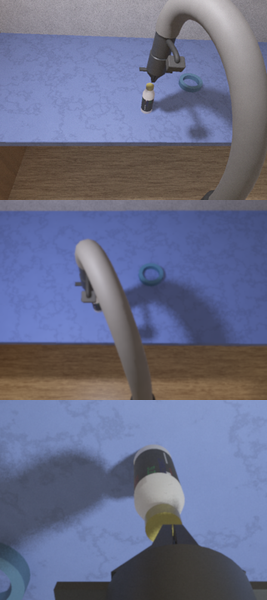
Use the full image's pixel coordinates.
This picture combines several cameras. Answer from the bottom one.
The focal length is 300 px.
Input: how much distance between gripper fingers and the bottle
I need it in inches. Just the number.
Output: 3.1
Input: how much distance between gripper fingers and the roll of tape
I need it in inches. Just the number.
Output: 11.4
